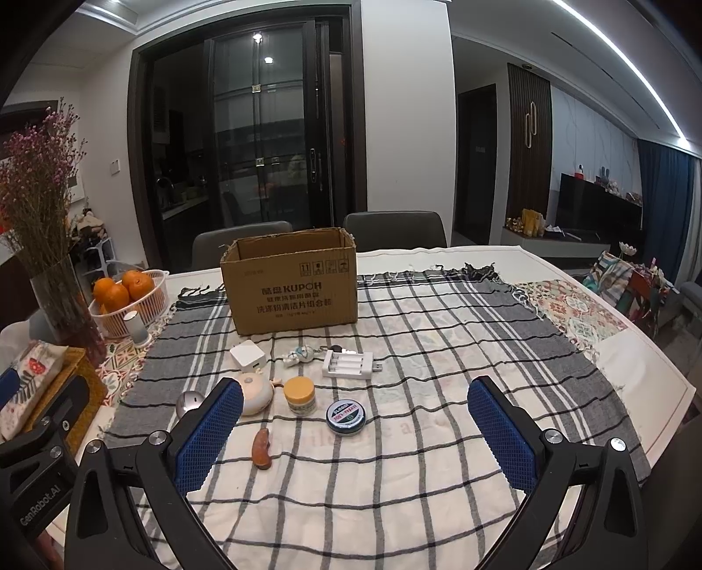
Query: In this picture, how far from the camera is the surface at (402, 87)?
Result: approximately 49 in
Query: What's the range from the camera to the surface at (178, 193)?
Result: approximately 102 in
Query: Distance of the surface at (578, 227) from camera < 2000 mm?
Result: no
